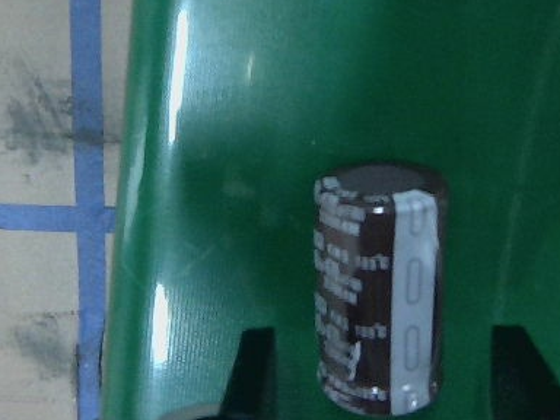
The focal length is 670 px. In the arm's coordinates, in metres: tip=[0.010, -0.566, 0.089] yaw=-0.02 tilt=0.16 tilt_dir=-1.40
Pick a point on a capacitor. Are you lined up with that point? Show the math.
Capacitor: at (381, 288)
Where the gripper would land: (380, 359)
Error right in the image ≈ 0.000 m
Error up in the image ≈ 0.019 m
Image right, in the arm's axes = (cos(yaw), sin(yaw)) = (cos(-0.02), sin(-0.02)) = (1.000, -0.020)
Image up, in the arm's axes = (-sin(yaw), cos(yaw)) = (0.020, 1.000)
Move = error right × image right + error up × image up = 0.000 × (1.000, -0.020) + 0.019 × (0.020, 1.000) = (0.000, 0.019) m
Goal = tip + move = (0.010, -0.566) + (0.000, 0.019) = (0.010, -0.547) m
Distance to move = √(0.000² + 0.019²) = 0.019 m
Lined up (within 0.02 m)? 0.019 < 0.02, so yes
